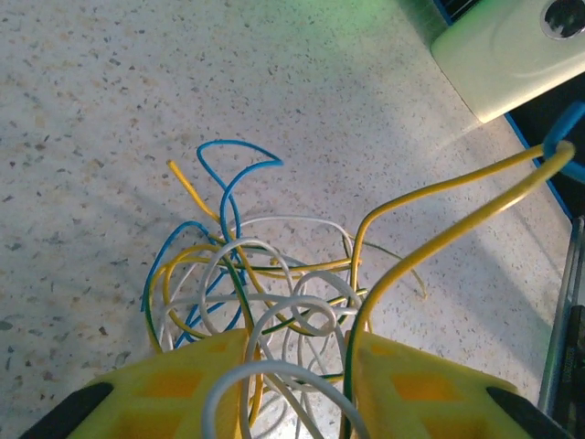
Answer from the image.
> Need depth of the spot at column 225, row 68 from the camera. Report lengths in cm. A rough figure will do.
21 cm
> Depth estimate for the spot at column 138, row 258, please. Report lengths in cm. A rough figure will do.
14 cm
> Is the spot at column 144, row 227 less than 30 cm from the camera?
yes
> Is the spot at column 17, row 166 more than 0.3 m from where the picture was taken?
no
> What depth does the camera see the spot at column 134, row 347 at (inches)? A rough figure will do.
5 in
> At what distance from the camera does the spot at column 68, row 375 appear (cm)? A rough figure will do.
12 cm
